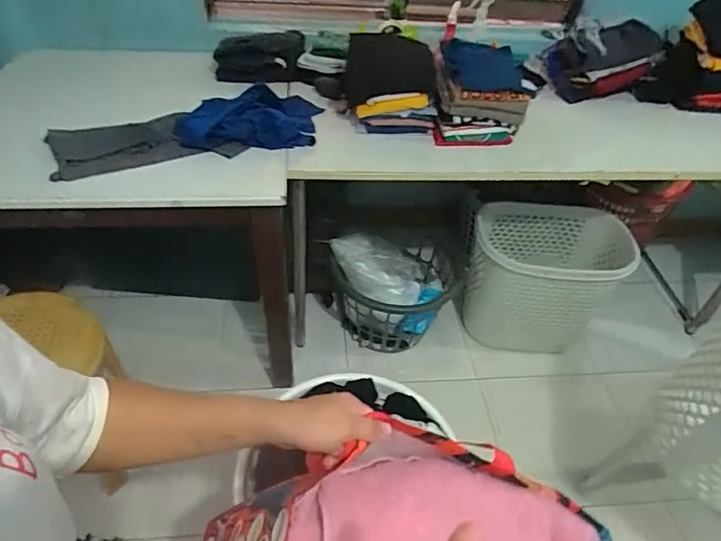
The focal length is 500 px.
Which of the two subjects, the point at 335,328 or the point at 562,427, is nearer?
the point at 562,427

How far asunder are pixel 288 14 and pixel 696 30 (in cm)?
119.9

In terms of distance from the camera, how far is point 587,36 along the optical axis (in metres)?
1.362

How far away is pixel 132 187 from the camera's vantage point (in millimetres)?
1015

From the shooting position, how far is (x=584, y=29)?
1.362 m

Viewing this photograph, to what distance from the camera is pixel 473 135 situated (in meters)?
1.215

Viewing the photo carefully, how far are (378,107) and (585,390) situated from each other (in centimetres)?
99.8

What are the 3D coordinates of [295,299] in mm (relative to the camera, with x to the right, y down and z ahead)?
(-201, 88, 1545)

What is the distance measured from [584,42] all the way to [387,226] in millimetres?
817

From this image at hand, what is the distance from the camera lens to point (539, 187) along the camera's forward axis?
5.445ft

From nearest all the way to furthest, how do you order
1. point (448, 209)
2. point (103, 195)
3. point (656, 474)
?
1. point (103, 195)
2. point (656, 474)
3. point (448, 209)

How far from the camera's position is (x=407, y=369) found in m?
1.555

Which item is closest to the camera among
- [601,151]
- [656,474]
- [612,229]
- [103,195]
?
[103,195]

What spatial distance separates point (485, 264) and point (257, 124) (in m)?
0.753

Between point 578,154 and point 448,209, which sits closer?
point 578,154

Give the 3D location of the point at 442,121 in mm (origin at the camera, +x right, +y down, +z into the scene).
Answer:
(196, -355, 1201)

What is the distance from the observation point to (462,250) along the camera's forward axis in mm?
1837

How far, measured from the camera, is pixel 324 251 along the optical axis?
150.8 centimetres

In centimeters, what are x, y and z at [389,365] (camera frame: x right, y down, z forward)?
(9.0, 29.5, 155.5)

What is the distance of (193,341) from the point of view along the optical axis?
61.79 inches

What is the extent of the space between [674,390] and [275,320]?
931 mm

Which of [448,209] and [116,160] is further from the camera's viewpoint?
[448,209]

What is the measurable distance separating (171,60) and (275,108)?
0.425 metres
